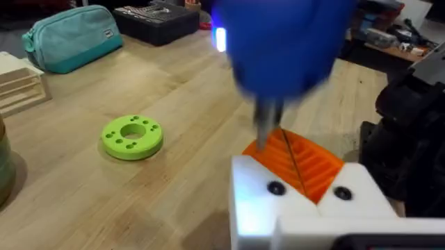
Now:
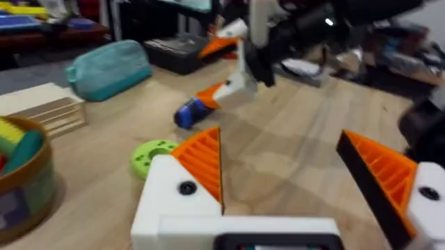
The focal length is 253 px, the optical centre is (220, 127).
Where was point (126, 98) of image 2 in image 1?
[93, 71]
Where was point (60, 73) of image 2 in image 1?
[16, 43]
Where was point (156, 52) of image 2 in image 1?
[128, 20]
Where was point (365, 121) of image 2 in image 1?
[342, 95]
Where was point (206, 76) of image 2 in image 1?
[182, 48]
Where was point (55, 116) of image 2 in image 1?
[11, 90]
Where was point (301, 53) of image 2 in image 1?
moved
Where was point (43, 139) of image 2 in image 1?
out of view
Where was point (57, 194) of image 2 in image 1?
[17, 177]
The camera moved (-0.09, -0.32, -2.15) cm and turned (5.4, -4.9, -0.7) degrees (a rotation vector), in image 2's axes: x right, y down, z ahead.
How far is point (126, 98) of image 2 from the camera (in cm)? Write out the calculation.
Match in image 1: (93, 71)
Lens distortion: small
With the camera's turn undone = (93, 71) rotated by (-5.4, 4.9, 0.7) degrees = (121, 96)
Shift in x = 121 - 126 = -5 px, too small to triangulate
Estimated depth ≈ 60.1 cm
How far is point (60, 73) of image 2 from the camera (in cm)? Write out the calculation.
Match in image 1: (16, 43)
Lens distortion: small
With the camera's turn undone = (16, 43) rotated by (-5.4, 4.9, 0.7) degrees = (55, 71)
Shift in x = 55 - 60 = -5 px, too small to triangulate
Estimated depth ≈ 131.3 cm
